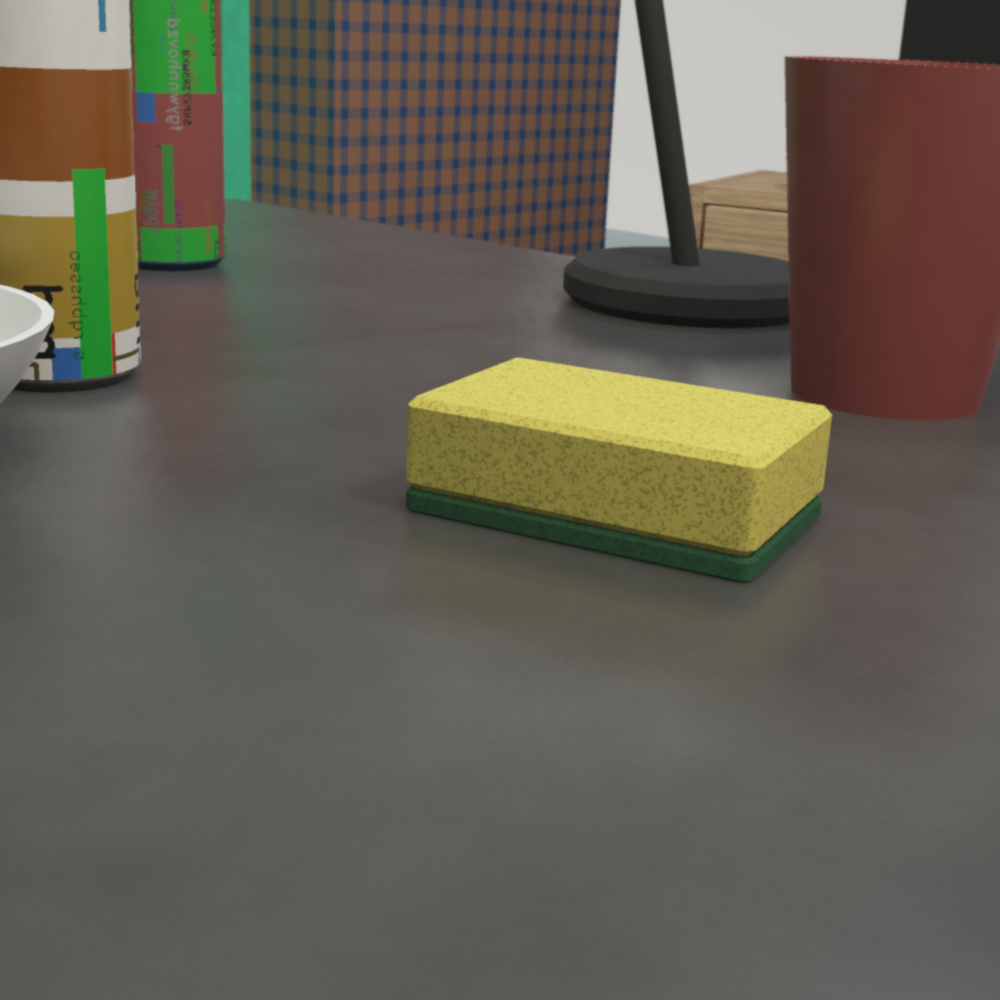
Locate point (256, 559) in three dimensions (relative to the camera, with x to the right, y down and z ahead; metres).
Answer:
(-0.055, 0.013, 0.329)

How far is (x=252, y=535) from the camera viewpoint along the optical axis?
0.343 m

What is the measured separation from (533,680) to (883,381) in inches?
9.42

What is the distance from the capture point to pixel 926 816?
233mm

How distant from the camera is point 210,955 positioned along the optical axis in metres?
0.191

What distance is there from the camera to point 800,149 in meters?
0.467

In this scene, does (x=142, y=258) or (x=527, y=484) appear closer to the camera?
(x=527, y=484)

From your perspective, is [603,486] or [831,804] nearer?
[831,804]

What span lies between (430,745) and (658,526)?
0.338 ft

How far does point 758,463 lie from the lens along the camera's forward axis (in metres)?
0.319

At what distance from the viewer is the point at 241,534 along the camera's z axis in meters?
0.344

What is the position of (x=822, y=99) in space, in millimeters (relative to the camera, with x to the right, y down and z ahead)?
(100, -124, 451)

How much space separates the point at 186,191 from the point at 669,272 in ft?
0.733

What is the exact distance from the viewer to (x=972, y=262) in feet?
1.488

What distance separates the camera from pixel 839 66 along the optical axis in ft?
1.452

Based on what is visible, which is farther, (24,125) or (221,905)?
(24,125)

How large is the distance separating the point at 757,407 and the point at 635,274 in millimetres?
266
